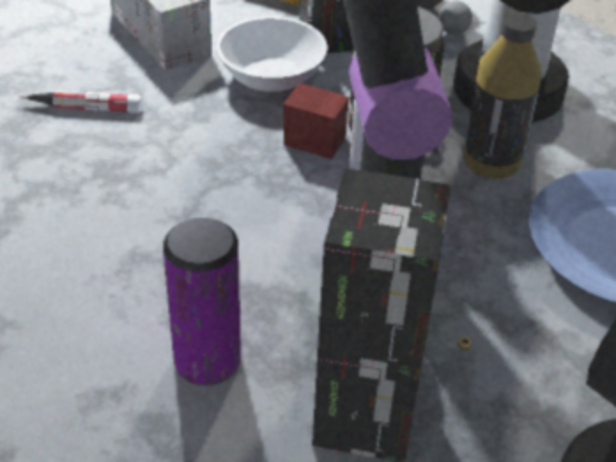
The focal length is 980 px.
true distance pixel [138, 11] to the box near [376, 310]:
584 mm
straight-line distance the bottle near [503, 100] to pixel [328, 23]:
265 mm
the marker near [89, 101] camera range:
991 mm
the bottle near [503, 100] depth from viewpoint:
882 mm
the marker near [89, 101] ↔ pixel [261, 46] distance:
203 mm
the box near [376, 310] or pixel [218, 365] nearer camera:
the box near [376, 310]
